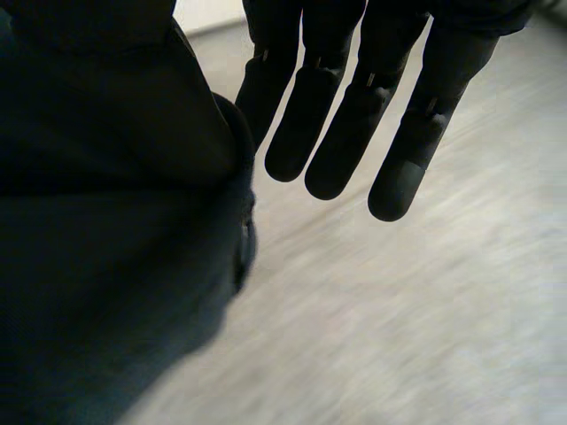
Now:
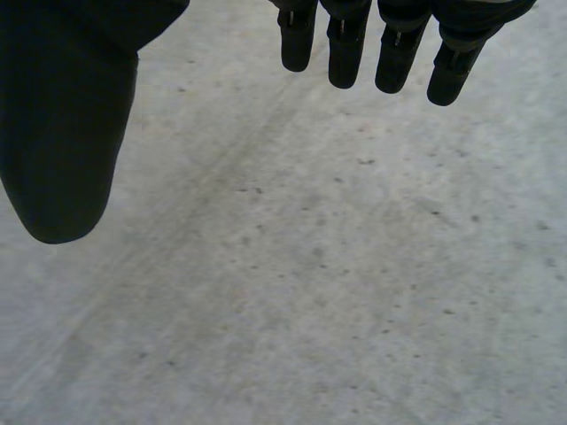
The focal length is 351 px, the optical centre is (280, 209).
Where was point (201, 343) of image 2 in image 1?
out of view
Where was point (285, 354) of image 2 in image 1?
out of view
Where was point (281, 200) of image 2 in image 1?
[226, 363]
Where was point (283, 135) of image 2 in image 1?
[256, 292]
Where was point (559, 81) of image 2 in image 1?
[561, 324]
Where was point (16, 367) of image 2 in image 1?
out of view
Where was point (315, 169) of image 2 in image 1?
[274, 340]
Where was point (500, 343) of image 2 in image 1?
out of view
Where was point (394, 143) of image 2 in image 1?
[365, 338]
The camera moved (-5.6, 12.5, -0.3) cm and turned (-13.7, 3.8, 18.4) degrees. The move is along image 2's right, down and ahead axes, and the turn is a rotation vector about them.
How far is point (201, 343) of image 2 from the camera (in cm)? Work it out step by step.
In image 1: out of view, so can't triangulate
Depth by eye ≈ 44.8 cm
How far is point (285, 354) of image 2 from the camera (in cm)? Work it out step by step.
In image 1: out of view, so can't triangulate
Depth by eye ≈ 44.8 cm
